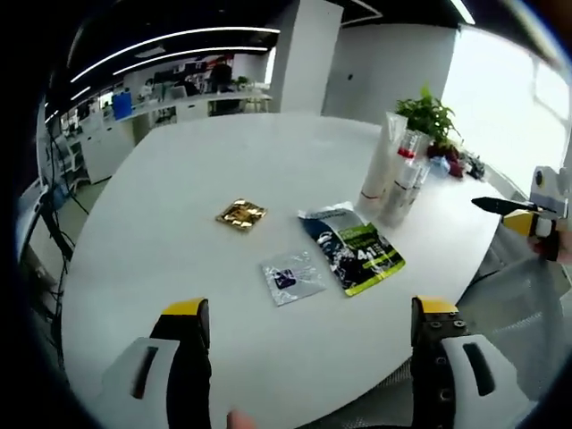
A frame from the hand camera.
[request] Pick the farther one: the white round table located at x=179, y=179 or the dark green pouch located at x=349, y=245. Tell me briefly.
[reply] The white round table is the more distant one.
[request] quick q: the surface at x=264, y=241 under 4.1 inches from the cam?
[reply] no
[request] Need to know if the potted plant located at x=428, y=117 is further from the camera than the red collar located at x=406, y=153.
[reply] yes
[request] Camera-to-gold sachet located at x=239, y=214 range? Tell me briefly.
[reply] The gold sachet located at x=239, y=214 sits about 11.6 inches away.
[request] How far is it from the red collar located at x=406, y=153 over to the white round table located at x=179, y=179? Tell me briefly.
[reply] I get 18.4 inches.
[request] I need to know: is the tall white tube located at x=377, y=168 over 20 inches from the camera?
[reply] no
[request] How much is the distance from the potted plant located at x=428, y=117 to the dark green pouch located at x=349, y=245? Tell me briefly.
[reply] They're about 34.4 inches apart.
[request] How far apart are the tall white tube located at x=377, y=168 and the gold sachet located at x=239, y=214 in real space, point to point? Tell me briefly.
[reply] Around 9.5 inches, point to point.
